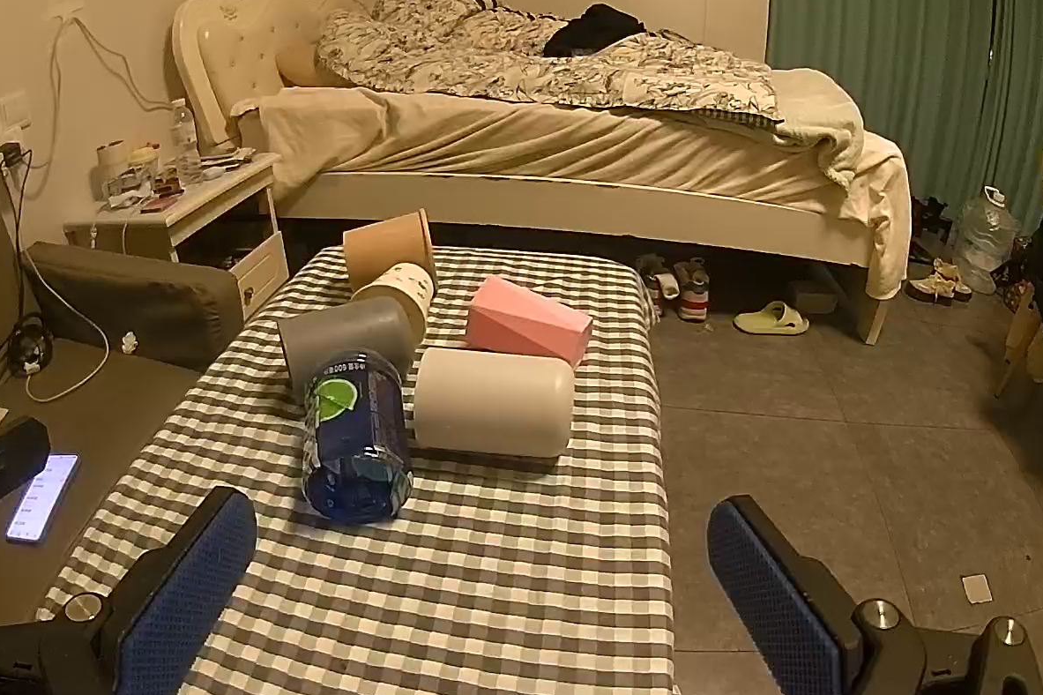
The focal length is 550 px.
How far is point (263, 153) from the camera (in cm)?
133.5
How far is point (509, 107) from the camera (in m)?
1.290
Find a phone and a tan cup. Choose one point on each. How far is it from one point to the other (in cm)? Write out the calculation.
Phone: pixel (32, 518), depth ~ 50.2 cm
Tan cup: pixel (375, 248), depth ~ 53.0 cm
Offset in the image plane ~ 58.9 cm
Depth offset = 53.0 - 50.2 = 2.8 cm
Distance = sqrt(offset in the image plane**2 + depth offset**2) = sqrt(58.9**2 + 2.8**2) = 59.0 cm
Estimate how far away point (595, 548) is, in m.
0.314
